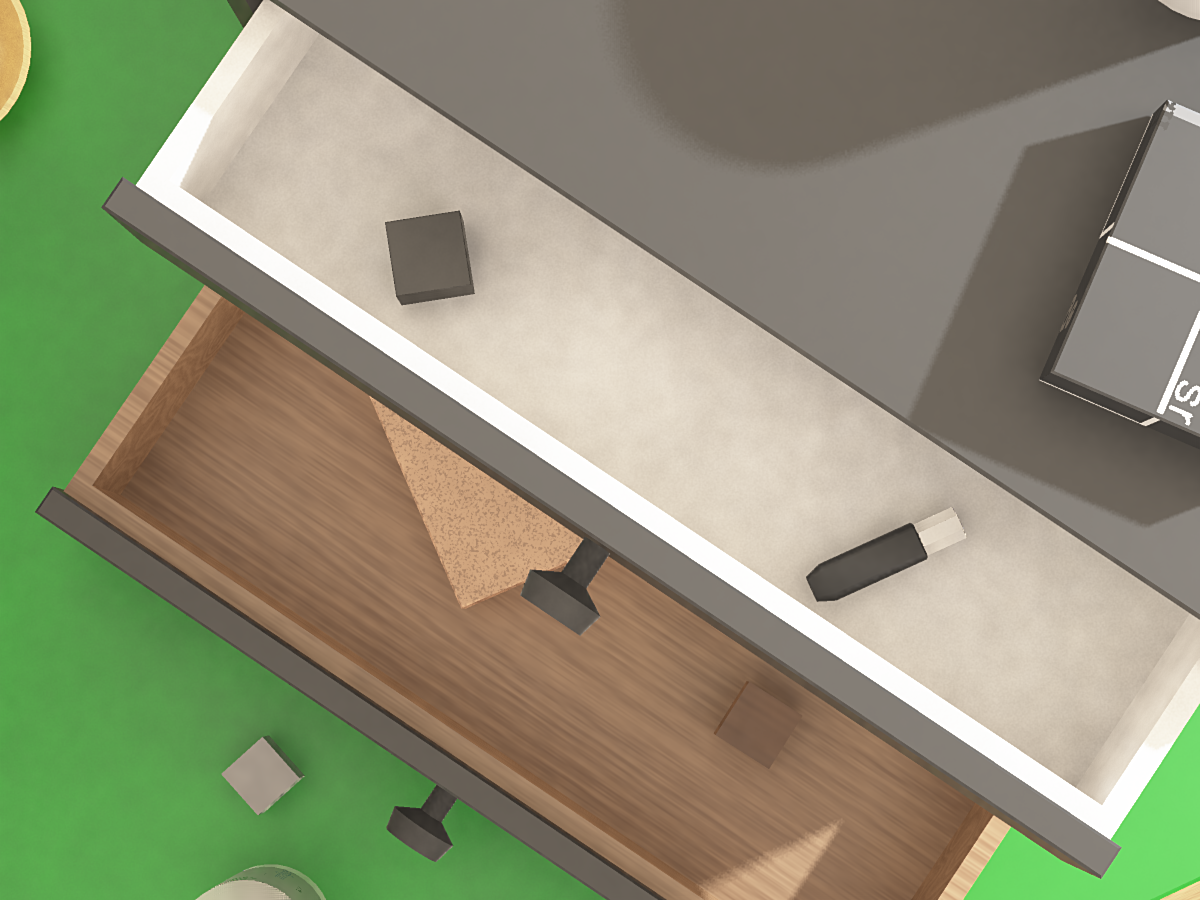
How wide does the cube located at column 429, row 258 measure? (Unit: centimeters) 2.6 centimetres
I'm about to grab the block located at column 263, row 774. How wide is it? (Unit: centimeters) 2.5 centimetres
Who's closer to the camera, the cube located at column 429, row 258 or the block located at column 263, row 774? the cube
